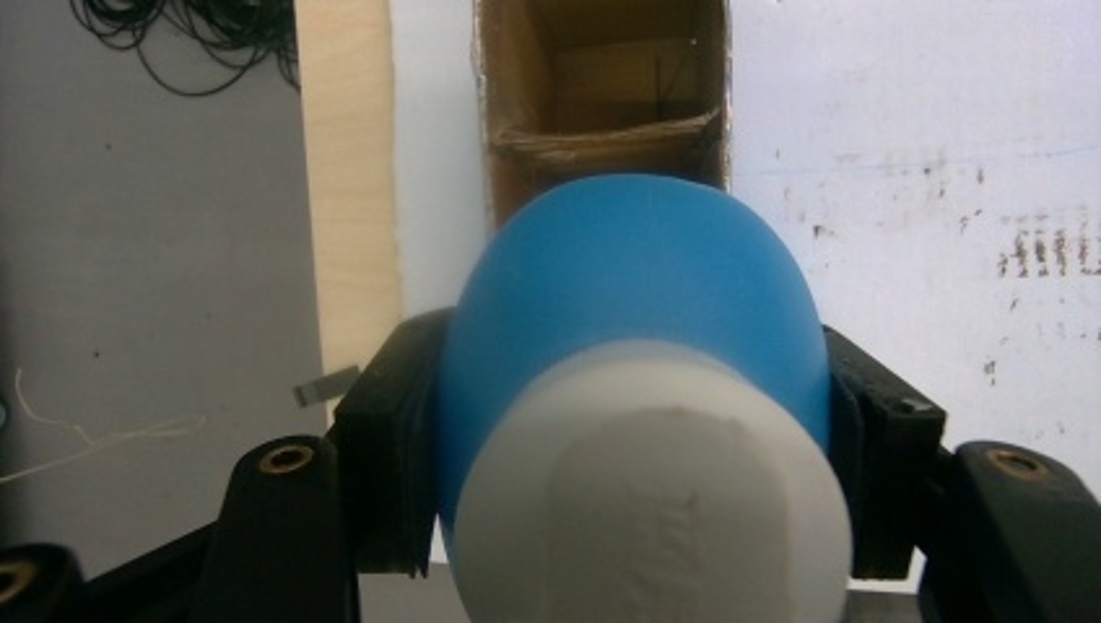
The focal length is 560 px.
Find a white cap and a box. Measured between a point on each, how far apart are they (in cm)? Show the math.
White cap: pixel (653, 502), depth ≈ 5.5 cm
Box: pixel (601, 71), depth ≈ 38.0 cm
Difference in the image plane ≈ 18.3 cm
Depth difference = 38.0 − 5.5 = 32.5 cm
Distance = √(difference in the image plane² + depth difference²) = √(18.3² + 32.5²) = 37.3 cm
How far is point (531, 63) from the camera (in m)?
0.315
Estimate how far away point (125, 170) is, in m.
1.151
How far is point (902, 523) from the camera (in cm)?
7.6
